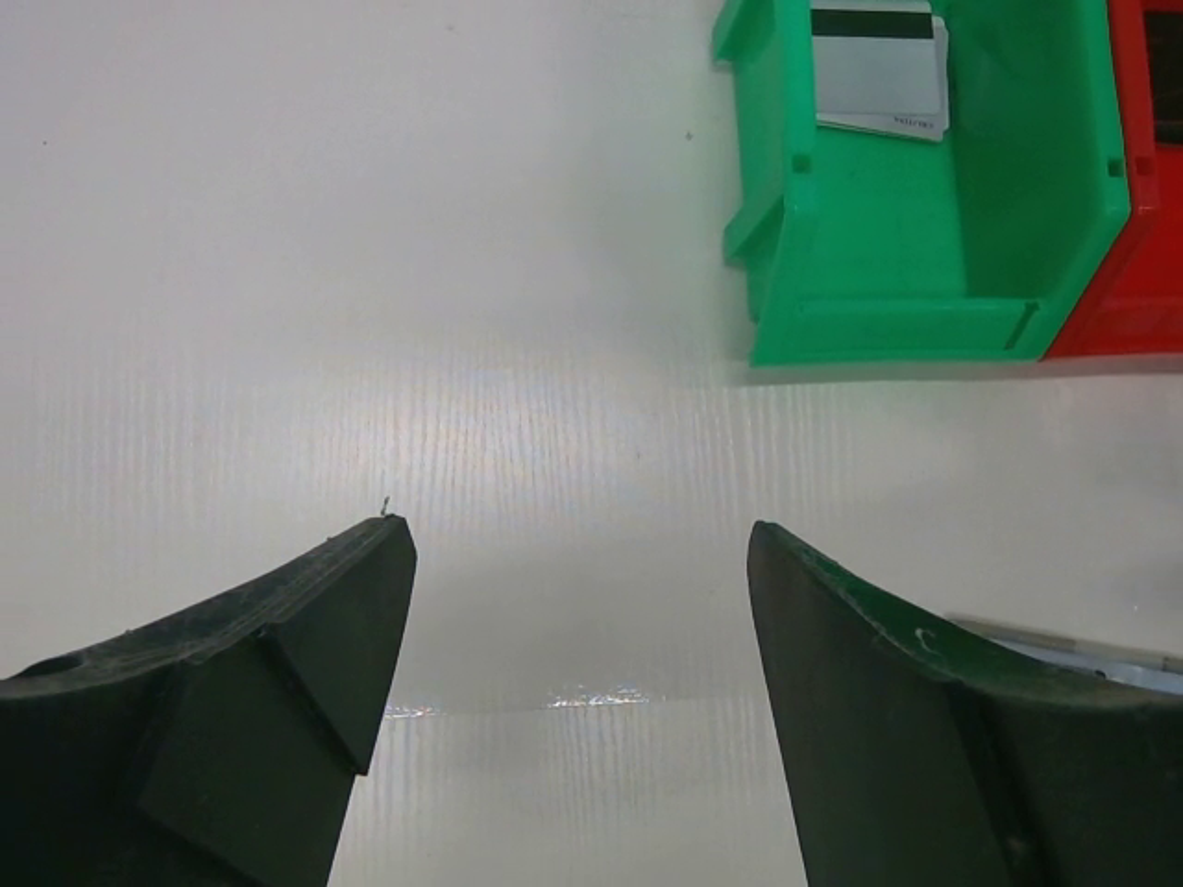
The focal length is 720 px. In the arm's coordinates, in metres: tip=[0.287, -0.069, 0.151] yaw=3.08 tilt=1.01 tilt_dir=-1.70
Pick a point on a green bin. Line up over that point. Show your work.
Green bin: pixel (884, 248)
Where the gripper would land: (550, 528)
Gap right in the image ≈ 0.143 m
Gap up in the image ≈ 0.123 m
Image right, in the arm's axes = (cos(yaw), sin(yaw)) = (cos(3.08), sin(3.08)) = (-0.998, 0.062)
Image up, in the arm's axes = (-sin(yaw), cos(yaw)) = (-0.062, -0.998)
Move = gap right · image right + gap up · image up = 0.143 · (-0.998, 0.062) + 0.123 · (-0.062, -0.998) = (-0.150, -0.114) m
Target = tip + move = (0.287, -0.069) + (-0.150, -0.114) = (0.137, -0.183) m
Length of the move = √((-0.150)² + (-0.114)²) = 0.188 m
Lined up before moving (within 0.02 m)? 0.188 ≥ 0.02, so no
